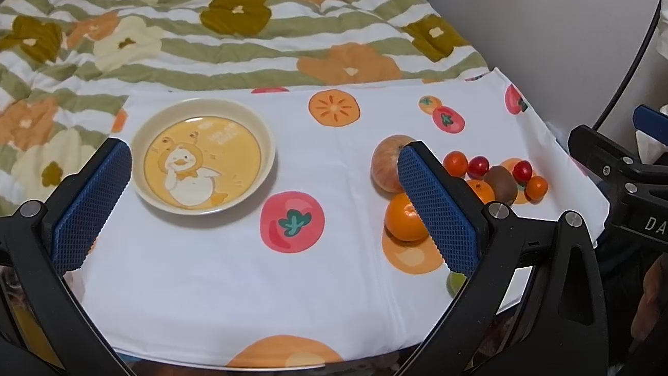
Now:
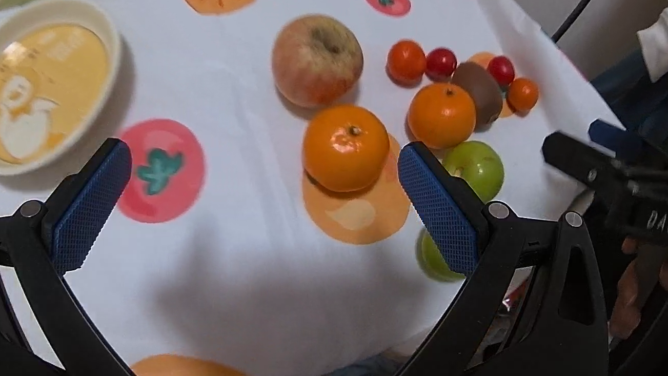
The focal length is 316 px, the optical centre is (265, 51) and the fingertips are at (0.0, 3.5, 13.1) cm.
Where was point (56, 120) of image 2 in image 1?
[219, 184]
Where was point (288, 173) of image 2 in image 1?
[376, 231]
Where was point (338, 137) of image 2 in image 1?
[408, 207]
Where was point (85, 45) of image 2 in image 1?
[239, 136]
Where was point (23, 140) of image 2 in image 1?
[190, 194]
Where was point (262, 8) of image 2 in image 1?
[364, 124]
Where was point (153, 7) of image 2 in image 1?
[287, 116]
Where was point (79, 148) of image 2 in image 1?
[239, 206]
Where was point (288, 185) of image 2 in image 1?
[374, 237]
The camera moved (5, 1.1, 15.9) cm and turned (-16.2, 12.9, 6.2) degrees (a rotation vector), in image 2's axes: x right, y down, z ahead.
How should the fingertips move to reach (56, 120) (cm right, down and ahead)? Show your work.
Match in image 1: (219, 184)
Lens distortion: too large to triangulate
Estimated depth ~ 22.5 cm
Right of the camera ~ -18.1 cm
Down from the camera ~ 5.9 cm
Offset = (right, down, depth) - fingertips = (-18.1, 5.9, 22.5) - (0.0, 3.5, 13.1) = (-18.1, 2.4, 9.4) cm
Between the fingers? no
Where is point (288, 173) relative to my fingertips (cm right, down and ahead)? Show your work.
Match in image 1: (376, 231)
Lens distortion: too large to triangulate
Estimated depth ~ 21.9 cm
Right of the camera ~ 1.7 cm
Down from the camera ~ 8.9 cm
Offset = (right, down, depth) - fingertips = (1.7, 8.9, 21.9) - (0.0, 3.5, 13.1) = (1.7, 5.4, 8.8) cm
Between the fingers? no
